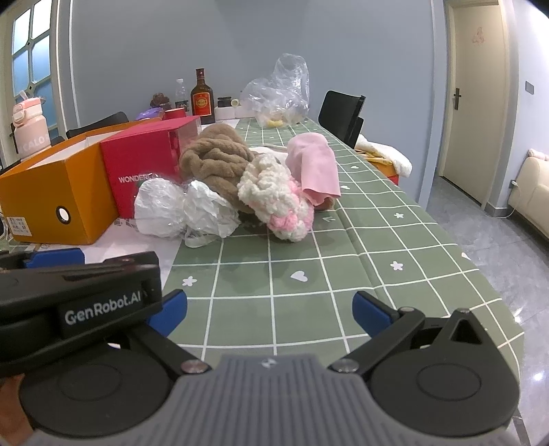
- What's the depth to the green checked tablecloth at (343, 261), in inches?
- About 9.3 in.
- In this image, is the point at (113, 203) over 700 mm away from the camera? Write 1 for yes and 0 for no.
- 0
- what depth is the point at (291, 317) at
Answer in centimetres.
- About 18.4 cm.
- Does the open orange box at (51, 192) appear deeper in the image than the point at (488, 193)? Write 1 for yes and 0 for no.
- 0
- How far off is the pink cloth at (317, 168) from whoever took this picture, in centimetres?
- About 26.6 cm.
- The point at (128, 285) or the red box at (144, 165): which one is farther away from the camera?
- The red box at (144, 165).
